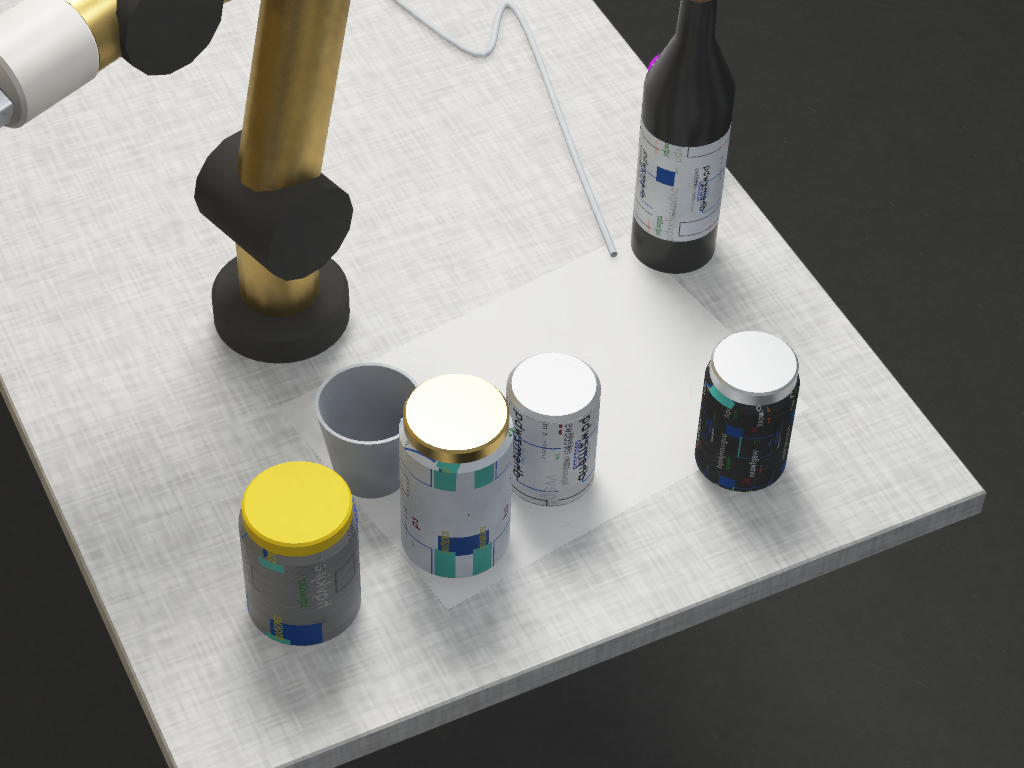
- measured depth of the jar @ (300, 553): 1.63 m
- the can @ (553, 427) / the jar @ (300, 553) distance: 0.23 m
- measured distance the cup @ (364, 417) to the spot at (486, 236): 0.26 m
- the spot at (570, 501) to the spot at (406, 388) dist: 0.16 m
